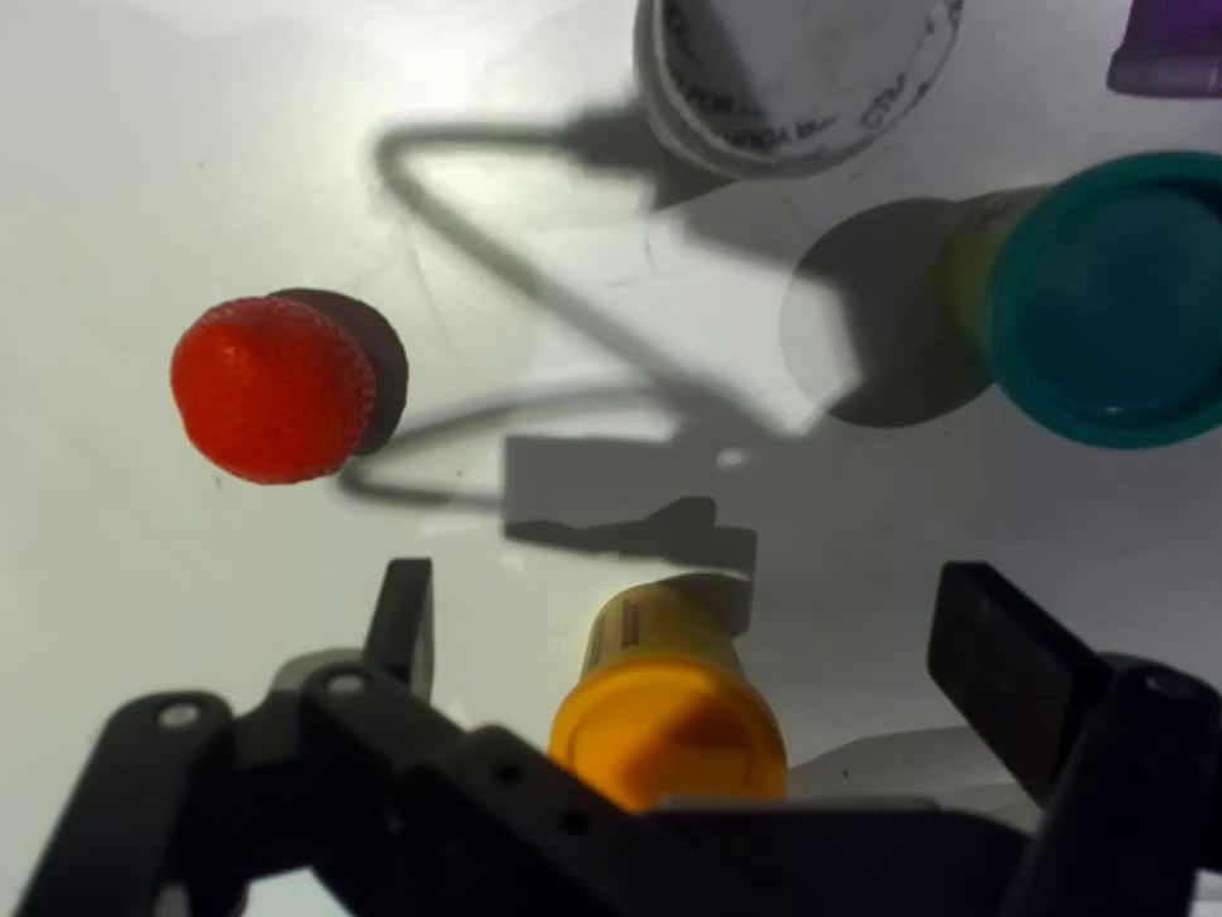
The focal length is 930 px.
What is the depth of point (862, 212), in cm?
21.1
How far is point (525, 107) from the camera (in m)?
0.21
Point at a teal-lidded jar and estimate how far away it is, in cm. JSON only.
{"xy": [1125, 278], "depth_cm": 16.1}
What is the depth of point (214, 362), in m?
0.20
